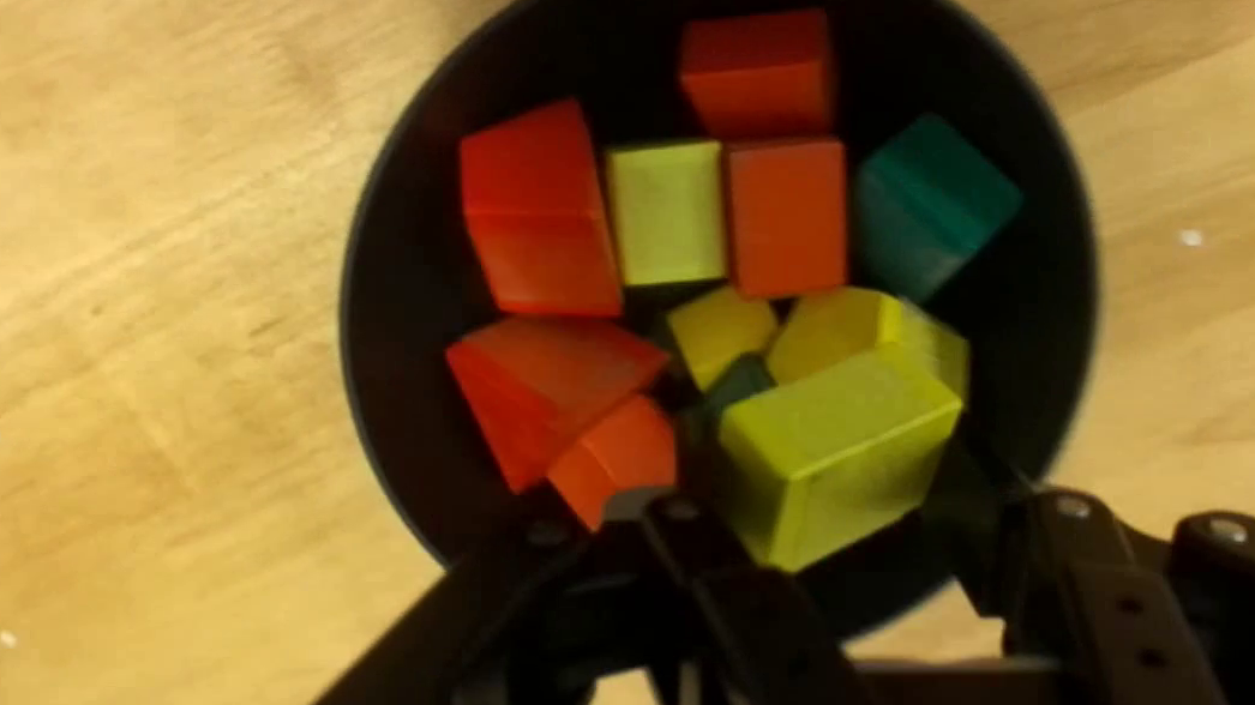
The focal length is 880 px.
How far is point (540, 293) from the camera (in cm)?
21.0
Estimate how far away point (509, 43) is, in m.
0.187
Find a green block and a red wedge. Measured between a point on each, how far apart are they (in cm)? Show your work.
Green block: pixel (936, 204), depth ≈ 20.7 cm
Red wedge: pixel (546, 378), depth ≈ 21.9 cm
Offset in the image plane ≈ 10.2 cm
Depth offset = 21.9 - 20.7 = 1.2 cm
Straight-line distance = √(offset in the image plane² + depth offset²) = √(10.2² + 1.2²) = 10.3 cm
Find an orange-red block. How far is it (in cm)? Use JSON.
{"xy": [624, 451], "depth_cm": 21.5}
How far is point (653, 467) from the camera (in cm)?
21.8
